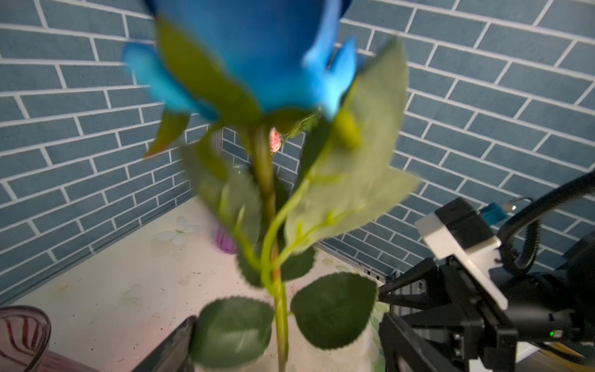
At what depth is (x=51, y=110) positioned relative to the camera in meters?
0.37

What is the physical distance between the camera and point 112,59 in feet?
1.39

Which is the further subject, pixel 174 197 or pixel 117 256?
pixel 174 197

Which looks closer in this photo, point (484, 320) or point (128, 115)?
point (484, 320)

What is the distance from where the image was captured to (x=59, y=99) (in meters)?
0.38

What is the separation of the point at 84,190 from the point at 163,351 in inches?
22.59

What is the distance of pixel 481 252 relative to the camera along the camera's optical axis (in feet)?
0.59

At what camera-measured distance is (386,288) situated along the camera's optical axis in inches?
10.31

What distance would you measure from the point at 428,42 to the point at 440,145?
200 mm

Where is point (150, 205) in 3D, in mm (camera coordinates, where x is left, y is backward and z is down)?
(424, -635, 7)

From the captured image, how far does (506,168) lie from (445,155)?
0.12 meters

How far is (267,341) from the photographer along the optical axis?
0.09 meters

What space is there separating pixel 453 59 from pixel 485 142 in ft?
0.57

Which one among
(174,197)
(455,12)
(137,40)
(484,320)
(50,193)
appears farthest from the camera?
(174,197)

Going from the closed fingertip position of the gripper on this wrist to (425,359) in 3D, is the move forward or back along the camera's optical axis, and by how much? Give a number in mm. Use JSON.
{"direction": "back", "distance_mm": 29}

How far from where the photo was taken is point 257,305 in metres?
0.09

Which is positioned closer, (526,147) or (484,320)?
(484,320)

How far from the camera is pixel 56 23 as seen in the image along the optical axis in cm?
34.1

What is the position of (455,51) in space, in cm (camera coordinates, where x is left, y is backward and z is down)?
(-32.2, -40.4, -27.5)

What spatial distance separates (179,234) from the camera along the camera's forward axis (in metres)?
0.61

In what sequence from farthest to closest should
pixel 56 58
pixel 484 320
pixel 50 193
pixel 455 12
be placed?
pixel 50 193 > pixel 455 12 > pixel 56 58 > pixel 484 320

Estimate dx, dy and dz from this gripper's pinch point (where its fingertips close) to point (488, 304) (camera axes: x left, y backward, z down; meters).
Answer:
(-0.182, -0.094, 0.034)

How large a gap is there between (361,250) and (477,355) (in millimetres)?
534

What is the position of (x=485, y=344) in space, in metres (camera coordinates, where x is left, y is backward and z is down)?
(-0.167, -0.176, 0.111)

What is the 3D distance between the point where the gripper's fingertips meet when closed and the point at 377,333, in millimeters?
533

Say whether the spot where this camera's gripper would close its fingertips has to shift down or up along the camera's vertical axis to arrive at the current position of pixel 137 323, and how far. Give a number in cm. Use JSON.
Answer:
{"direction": "down", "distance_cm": 17.6}

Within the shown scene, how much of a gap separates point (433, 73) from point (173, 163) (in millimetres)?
712
